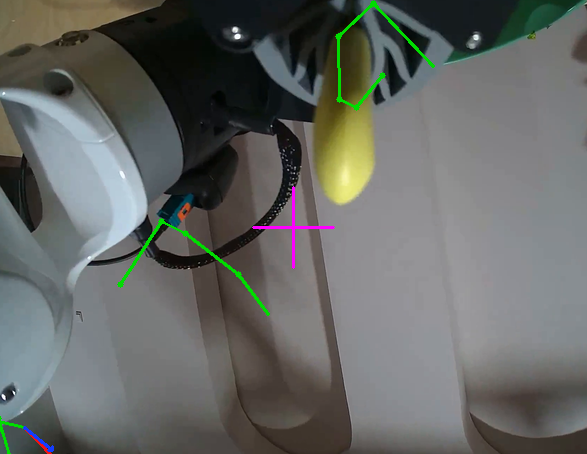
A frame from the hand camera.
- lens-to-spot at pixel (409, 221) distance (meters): 1.31
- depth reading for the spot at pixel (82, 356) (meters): 3.00
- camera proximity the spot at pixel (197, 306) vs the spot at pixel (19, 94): spot at pixel (19, 94)
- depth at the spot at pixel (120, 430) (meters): 2.83
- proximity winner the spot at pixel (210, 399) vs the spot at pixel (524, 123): spot at pixel (524, 123)
